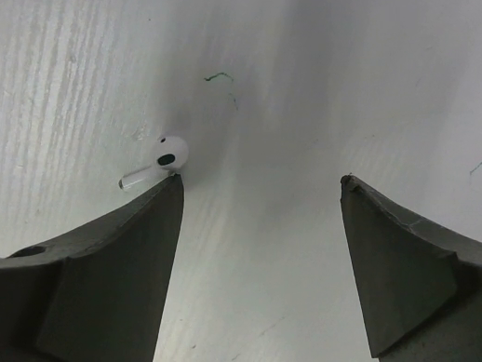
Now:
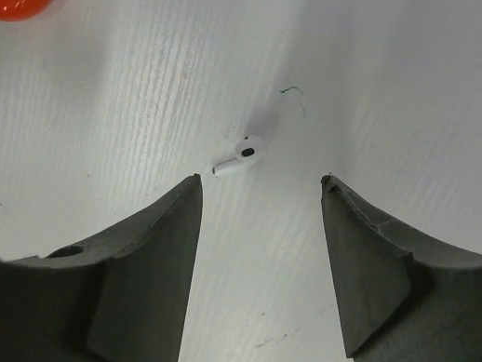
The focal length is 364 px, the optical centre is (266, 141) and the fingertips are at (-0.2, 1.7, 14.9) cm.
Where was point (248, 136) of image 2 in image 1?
[166, 137]
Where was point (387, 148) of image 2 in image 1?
[334, 143]
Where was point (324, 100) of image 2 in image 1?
[260, 90]
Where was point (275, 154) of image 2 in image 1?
[202, 158]
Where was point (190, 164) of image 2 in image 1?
[87, 177]
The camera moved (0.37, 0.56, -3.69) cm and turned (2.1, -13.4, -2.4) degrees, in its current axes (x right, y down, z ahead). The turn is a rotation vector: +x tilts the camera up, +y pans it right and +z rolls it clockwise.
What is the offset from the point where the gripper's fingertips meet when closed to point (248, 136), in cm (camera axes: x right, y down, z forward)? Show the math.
In image 1: (166, 137)
Lens distortion: small
Corrected for the turn = (166, 137) rotated by (-2.1, 13.4, 2.4) degrees = (253, 148)
Shift in y = 148 - 136 = 12 px
Pixels from centre = 148 - 141 = 7 px
Depth = (focal length * move down - pixels from centre * move ahead) / shift = (364 * 0.56 - 7 * (-3.69)) / 12 = (203.84 - (-25.83)) / 12 = 229.67 / 12 = 19.1 cm
Right of the camera = (x - centre x) * depth / focal length = (248 - 266) * 19.1 / 364 = -0.9 cm
Down from the camera = (y - centre y) * depth / focal length = (136 - 141) * 19.1 / 364 = -0.3 cm
From the fingertips = (right, down, depth) - fingertips = (-0.9, -0.3, 19.1) - (-0.2, 1.7, 14.9) = (-0.7, -2.0, 4.2) cm
If I closed now, would that point be between the fingertips? no
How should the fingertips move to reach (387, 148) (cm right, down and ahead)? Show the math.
In image 1: (334, 143)
Lens distortion: small
Corrected for the turn = (334, 143) rotated by (-2.1, 13.4, 2.4) degrees = (428, 162)
Shift in x = 428 - 387 = 41 px
Pixels from centre = 428 - 266 = 162 px
Depth = (focal length * move right - pixels from centre * move ahead) / shift = (364 * 0.37 - 162 * (-3.69)) / 41 = (134.68 - (-597.78)) / 41 = 732.46 / 41 = 17.9 cm
Right of the camera = (x - centre x) * depth / focal length = (387 - 266) * 17.9 / 364 = 6.0 cm
Down from the camera = (y - centre y) * depth / focal length = (148 - 141) * 17.9 / 364 = 0.3 cm
From the fingertips = (right, down, depth) - fingertips = (6.0, 0.3, 17.9) - (-0.2, 1.7, 14.9) = (6.2, -1.4, 3.0) cm
If I closed now, would that point be between the fingertips? no
